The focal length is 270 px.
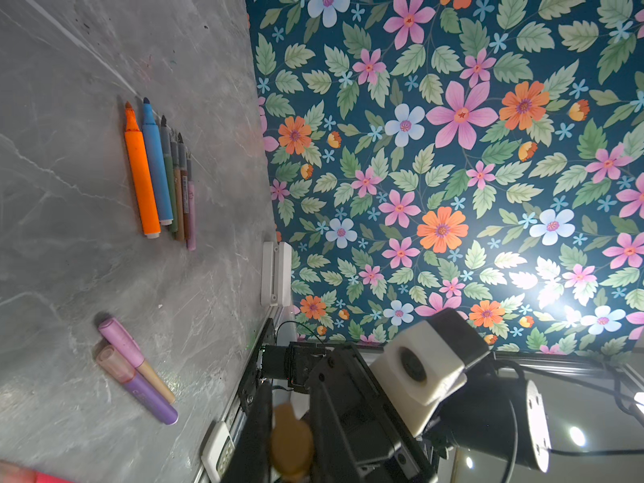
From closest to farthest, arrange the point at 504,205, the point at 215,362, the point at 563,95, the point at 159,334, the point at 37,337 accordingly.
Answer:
the point at 37,337
the point at 159,334
the point at 215,362
the point at 563,95
the point at 504,205

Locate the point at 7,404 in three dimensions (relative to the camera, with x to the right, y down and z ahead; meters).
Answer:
(-0.200, 0.097, 0.149)

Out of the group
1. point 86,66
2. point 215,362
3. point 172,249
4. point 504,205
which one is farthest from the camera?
point 504,205

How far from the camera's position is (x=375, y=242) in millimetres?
793

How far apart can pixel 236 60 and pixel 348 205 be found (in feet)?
1.365

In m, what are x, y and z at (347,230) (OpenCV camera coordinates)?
(0.067, -0.028, 0.790)

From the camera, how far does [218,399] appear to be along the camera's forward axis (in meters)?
0.410

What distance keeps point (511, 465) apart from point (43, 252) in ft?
1.196

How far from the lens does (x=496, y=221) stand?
2.394ft

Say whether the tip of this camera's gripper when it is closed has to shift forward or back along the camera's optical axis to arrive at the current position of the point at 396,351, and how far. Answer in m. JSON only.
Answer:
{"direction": "forward", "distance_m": 0.082}

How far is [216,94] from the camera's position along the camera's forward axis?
42.1 cm

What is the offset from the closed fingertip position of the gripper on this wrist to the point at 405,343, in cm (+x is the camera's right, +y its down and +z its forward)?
(5.9, 0.4, 7.2)

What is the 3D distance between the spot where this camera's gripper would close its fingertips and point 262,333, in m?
0.546

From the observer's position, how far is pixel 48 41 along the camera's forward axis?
0.178m

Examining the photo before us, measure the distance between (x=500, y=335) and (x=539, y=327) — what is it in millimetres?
96

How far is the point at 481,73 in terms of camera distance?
61.6cm

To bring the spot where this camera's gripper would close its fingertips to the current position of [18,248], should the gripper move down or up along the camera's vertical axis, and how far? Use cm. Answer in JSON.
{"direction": "up", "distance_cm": 4.8}

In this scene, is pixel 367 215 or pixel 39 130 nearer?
pixel 39 130

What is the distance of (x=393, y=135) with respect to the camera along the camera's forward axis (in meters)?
0.680

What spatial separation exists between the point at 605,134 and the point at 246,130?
75.5cm

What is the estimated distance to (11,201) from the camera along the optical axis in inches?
6.06

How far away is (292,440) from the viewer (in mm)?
66

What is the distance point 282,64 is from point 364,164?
0.301 meters

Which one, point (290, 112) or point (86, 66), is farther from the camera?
point (290, 112)

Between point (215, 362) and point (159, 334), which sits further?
point (215, 362)

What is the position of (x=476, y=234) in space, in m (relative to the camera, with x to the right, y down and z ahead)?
(0.396, -0.017, 0.747)

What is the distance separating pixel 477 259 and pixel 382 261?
245 mm
